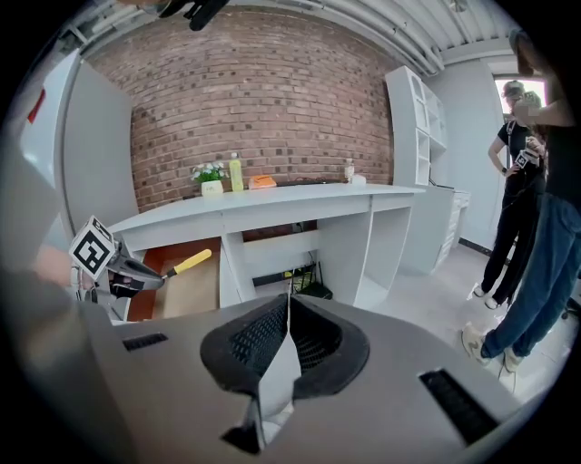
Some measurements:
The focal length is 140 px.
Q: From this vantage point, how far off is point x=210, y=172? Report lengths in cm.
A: 65.0 centimeters
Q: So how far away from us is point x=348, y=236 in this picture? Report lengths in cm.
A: 63.8 centimeters
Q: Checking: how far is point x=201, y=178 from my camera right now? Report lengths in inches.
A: 25.7 inches
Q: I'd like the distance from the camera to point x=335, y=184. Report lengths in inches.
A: 31.9 inches
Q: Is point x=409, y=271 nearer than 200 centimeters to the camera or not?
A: Yes
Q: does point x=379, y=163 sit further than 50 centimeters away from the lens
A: Yes
